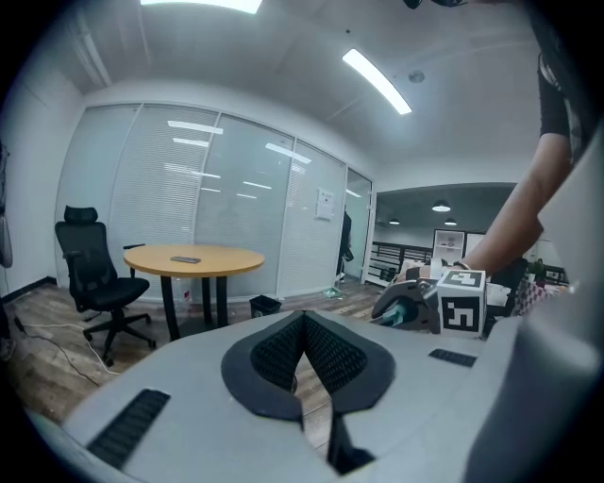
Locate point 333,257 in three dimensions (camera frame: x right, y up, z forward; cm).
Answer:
(54.1, -27.8, 244.8)

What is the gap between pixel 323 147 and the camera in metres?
2.121

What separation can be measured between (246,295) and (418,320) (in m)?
1.884

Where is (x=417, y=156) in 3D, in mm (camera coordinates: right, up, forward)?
(2267, 1680, 2123)

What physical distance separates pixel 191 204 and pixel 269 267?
1205 mm

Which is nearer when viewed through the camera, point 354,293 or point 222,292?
point 222,292

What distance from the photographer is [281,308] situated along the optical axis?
1.692 m

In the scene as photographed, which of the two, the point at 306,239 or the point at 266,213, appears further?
the point at 306,239

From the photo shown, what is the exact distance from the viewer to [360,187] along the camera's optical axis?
2.773 meters

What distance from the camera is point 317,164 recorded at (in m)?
2.090

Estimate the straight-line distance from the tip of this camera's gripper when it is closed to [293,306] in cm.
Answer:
184.9

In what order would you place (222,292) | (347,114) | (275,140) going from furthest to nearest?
(347,114)
(275,140)
(222,292)

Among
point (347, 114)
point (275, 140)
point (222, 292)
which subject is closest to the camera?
point (222, 292)

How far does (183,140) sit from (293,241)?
1.878 m

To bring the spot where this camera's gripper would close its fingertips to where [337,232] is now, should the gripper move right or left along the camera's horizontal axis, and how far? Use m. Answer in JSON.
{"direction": "right", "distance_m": 0.598}

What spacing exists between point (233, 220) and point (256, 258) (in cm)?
78.1

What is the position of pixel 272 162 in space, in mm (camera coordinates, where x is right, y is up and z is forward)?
(-395, 1028, 1717)

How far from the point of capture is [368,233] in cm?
296.0

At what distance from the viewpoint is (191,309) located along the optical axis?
1.234 m

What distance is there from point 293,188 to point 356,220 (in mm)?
1544

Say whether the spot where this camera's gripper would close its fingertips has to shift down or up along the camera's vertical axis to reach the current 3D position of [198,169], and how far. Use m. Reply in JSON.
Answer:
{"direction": "up", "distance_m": 0.846}

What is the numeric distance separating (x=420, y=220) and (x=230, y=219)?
4.916m

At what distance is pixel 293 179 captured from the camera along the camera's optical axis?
74.75 inches

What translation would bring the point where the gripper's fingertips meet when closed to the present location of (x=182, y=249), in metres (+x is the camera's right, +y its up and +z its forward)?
(-0.927, -0.011, 0.801)

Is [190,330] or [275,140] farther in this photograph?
[275,140]

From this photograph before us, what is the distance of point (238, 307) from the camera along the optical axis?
1.546 m

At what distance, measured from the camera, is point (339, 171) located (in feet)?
7.686
